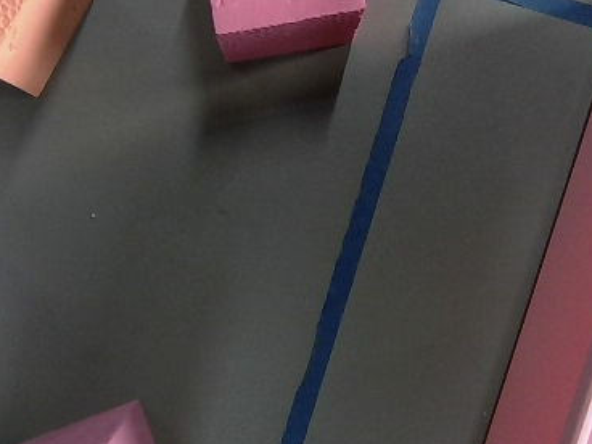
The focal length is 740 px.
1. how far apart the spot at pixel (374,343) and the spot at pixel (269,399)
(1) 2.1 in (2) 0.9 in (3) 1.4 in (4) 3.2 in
1
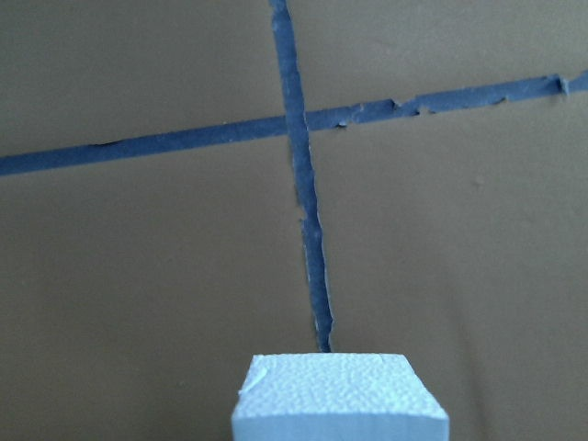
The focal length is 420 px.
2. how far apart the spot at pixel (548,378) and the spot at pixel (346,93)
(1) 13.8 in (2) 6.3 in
2
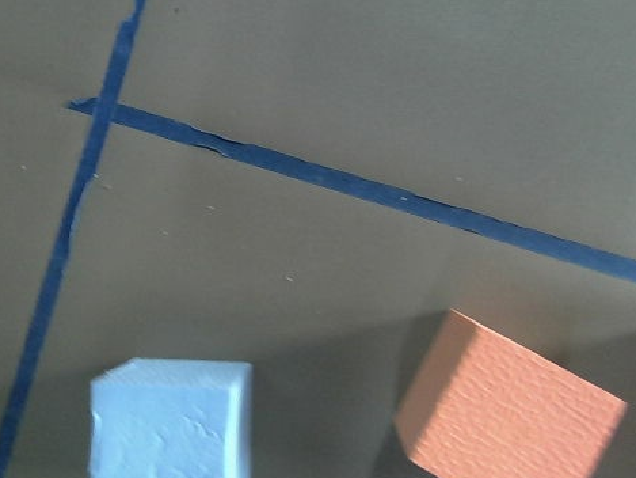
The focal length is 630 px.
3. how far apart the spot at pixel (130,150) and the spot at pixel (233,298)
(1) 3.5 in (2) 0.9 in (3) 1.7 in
1
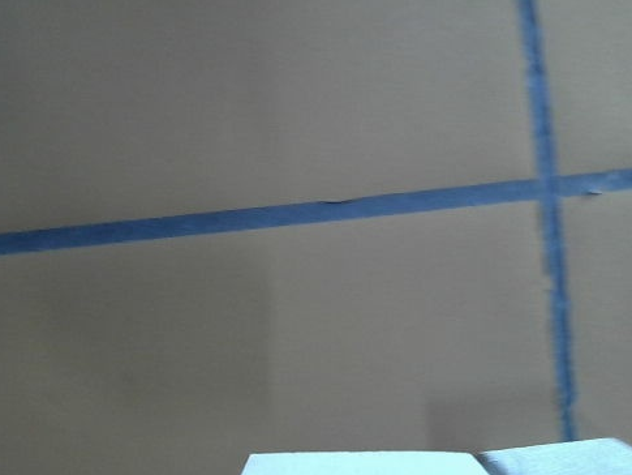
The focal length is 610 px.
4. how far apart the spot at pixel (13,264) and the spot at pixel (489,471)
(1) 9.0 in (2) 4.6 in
1
